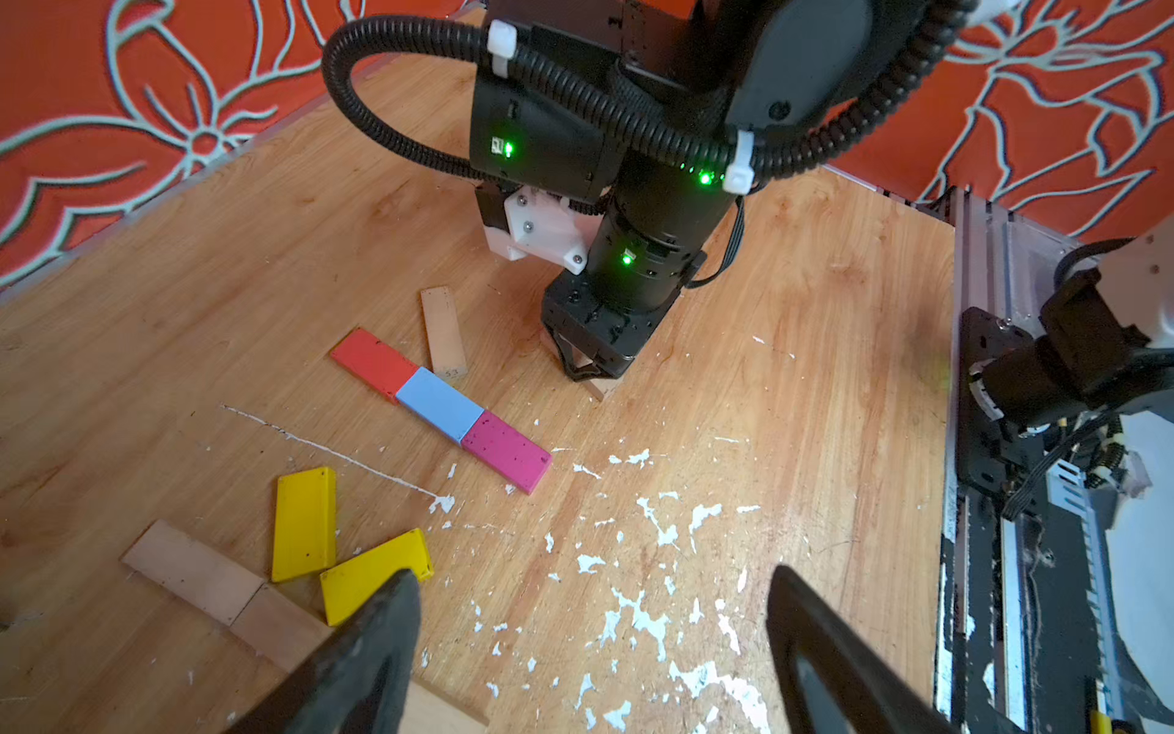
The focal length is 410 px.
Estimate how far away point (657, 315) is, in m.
0.26
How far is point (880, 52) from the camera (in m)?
0.14
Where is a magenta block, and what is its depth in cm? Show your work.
Position in the image: (505, 452)
Edges: (472, 427), (542, 477)
Size in pixels = √((542 − 472)² + (477 − 427)²) = 86 px
True size ≈ 6.1 cm
Depth = focal length × true size ÷ size in pixels = 410 × 6.1 ÷ 86 = 29.1 cm
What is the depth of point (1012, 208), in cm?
55.2
